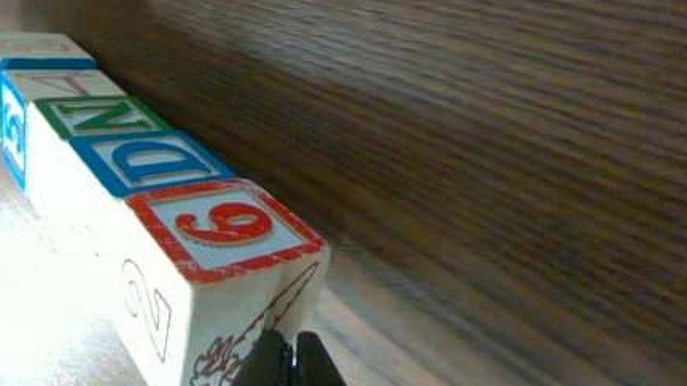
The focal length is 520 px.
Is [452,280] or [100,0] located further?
[100,0]

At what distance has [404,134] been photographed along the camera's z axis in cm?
10.2

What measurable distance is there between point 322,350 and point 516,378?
3.8 centimetres

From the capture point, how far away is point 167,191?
10.2cm

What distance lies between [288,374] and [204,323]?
16 mm

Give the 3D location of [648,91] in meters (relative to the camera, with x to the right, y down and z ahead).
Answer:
(0.042, -0.014, 0.077)

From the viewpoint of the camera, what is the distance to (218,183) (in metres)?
0.109

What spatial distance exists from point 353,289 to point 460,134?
4.4 cm

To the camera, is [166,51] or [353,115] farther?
[166,51]

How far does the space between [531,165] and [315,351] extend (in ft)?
0.152

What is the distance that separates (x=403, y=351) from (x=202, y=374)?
0.043m

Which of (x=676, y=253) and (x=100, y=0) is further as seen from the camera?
(x=100, y=0)

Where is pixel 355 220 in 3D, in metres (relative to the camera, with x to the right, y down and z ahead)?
(0.002, 0.006, 0.113)

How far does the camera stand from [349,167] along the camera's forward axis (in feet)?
0.367

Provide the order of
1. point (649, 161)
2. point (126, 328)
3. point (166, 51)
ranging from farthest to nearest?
point (166, 51)
point (126, 328)
point (649, 161)

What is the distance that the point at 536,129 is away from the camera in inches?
3.42

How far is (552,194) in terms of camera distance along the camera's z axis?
0.287ft

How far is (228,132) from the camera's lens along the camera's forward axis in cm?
13.4

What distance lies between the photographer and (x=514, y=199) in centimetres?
9.1

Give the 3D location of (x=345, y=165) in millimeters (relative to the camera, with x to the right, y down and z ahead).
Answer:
(0, -6, 112)

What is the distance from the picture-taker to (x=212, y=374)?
0.092 m

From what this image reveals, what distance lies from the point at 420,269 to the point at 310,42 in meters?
0.053

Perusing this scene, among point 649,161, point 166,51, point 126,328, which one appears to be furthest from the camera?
point 166,51
